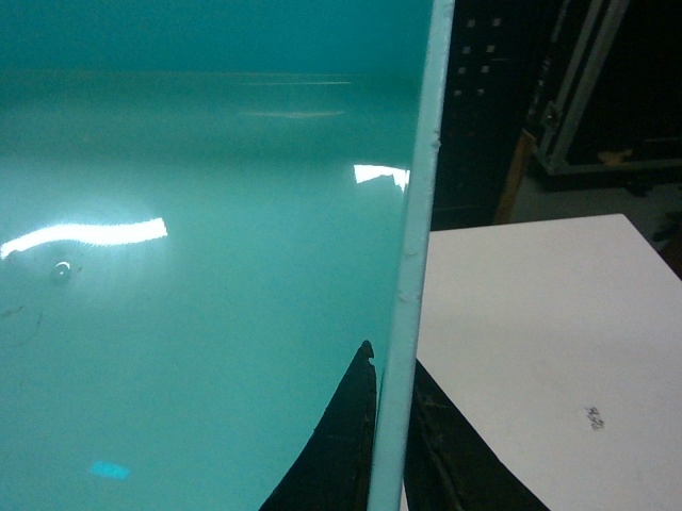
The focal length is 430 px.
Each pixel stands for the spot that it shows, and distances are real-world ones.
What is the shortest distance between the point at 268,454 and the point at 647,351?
39.7 cm

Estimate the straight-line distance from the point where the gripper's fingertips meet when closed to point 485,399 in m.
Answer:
0.301

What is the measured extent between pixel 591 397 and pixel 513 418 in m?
0.075

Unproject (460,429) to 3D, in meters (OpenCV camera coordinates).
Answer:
(0.019, 0.029, 0.073)

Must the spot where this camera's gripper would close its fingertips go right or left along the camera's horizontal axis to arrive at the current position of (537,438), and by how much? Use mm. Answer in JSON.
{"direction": "right", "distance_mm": 144}

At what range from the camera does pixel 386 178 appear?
16.9 centimetres

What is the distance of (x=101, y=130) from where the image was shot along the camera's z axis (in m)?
0.193

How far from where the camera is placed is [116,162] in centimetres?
18.7

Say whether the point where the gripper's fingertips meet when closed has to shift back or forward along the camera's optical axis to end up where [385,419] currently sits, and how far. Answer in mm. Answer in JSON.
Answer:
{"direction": "back", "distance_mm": 32}

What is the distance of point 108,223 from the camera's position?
0.585 ft

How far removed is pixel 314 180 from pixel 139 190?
0.076 metres

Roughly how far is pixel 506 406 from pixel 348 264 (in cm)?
27.2

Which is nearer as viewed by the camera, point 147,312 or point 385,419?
point 385,419

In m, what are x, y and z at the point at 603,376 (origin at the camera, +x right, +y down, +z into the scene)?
(0.227, 0.100, 0.378)

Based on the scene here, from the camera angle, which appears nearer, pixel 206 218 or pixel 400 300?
pixel 400 300

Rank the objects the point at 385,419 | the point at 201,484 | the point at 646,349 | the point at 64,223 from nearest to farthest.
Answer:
the point at 385,419, the point at 201,484, the point at 64,223, the point at 646,349

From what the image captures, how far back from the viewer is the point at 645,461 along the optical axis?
332mm

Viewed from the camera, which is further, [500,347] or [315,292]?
[500,347]

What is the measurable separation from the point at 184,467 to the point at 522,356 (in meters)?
0.333

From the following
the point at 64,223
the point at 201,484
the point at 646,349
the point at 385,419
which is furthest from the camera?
the point at 646,349

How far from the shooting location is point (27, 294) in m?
0.172

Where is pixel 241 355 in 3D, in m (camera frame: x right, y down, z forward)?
(-0.039, 0.033, 0.153)

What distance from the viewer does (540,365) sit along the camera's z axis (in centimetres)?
38.8

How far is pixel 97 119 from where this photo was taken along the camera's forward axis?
195 mm

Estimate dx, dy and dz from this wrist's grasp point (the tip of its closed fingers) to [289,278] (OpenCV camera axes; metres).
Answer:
(-0.031, -0.017, 0.059)

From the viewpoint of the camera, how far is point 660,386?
1.214 ft

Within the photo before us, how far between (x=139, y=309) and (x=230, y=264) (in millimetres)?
39
